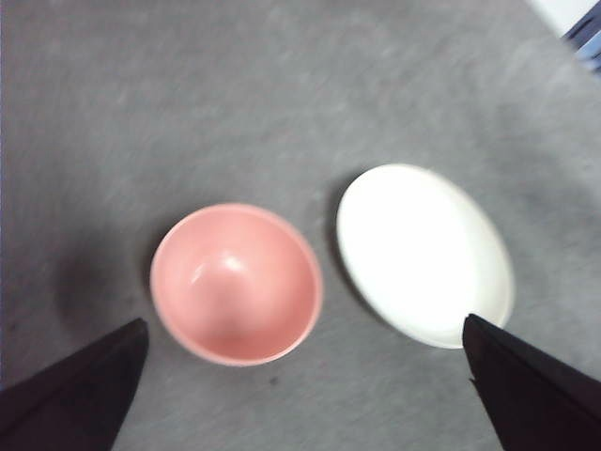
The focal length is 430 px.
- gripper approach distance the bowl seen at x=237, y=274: 0.208 meters
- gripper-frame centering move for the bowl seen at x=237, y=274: 0.059 meters to the left, 0.089 meters down
